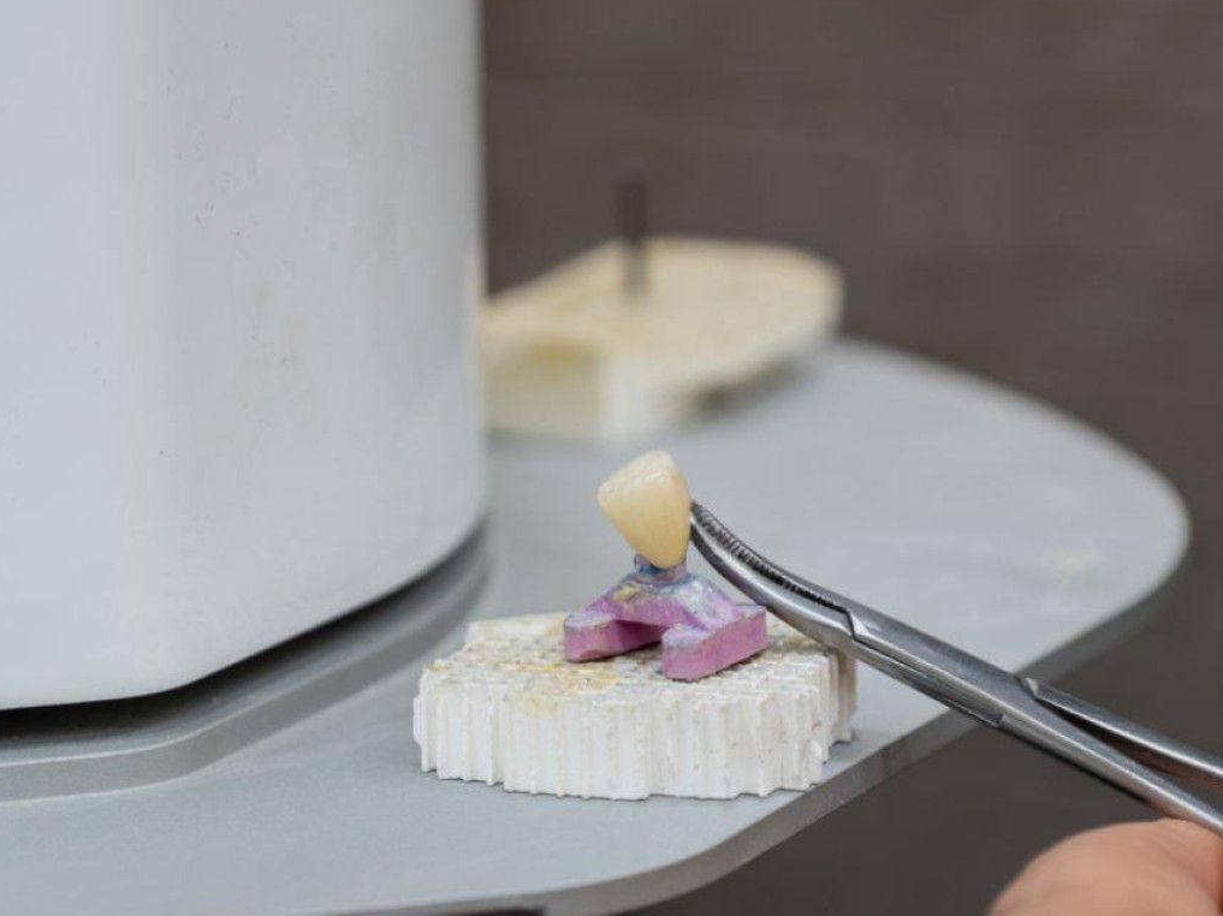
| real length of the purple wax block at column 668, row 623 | 0.024 meters |
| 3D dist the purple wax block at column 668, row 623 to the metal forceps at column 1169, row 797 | 0.061 meters |
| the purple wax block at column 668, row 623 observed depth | 0.412 meters |
